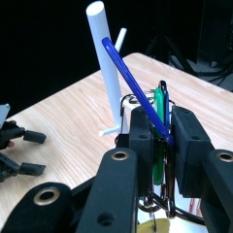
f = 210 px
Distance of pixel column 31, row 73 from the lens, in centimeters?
101.2 centimeters

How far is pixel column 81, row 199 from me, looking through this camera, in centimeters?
7.0 centimeters

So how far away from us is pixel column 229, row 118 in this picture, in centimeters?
40.3 centimeters

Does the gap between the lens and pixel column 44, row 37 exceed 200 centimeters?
no

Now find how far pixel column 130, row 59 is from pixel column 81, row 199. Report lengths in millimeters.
610 millimeters

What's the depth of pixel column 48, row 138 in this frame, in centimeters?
46.9 centimeters

